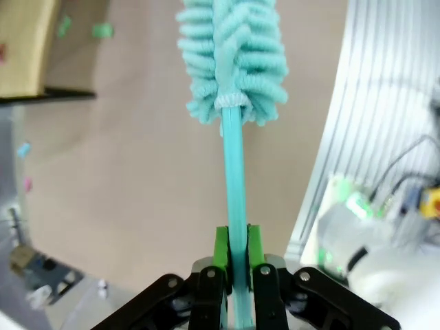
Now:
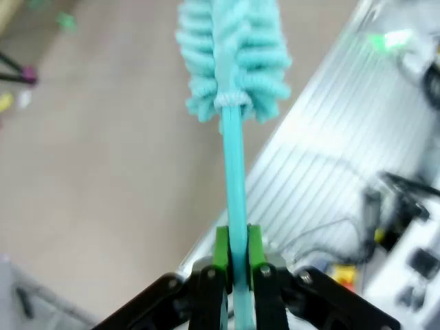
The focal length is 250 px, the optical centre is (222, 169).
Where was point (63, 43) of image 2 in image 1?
[109, 51]
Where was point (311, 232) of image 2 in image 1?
[398, 160]
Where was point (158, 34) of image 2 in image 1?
hidden
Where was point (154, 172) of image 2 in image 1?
[244, 137]
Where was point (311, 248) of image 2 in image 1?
[401, 177]
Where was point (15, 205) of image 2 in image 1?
[109, 220]
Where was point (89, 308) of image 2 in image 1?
hidden
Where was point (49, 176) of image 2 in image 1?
[138, 177]
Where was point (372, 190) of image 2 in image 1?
[437, 101]
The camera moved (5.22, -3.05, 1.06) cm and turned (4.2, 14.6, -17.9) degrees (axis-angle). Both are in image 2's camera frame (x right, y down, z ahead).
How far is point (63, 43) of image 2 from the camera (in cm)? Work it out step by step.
Same point in image 1: (109, 51)
Lens distortion: too large to triangulate
Estimated depth ≈ 32.3 cm
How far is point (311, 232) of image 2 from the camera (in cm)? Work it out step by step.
Same point in image 1: (398, 160)
Lens distortion: too large to triangulate
Estimated depth ≈ 60.7 cm
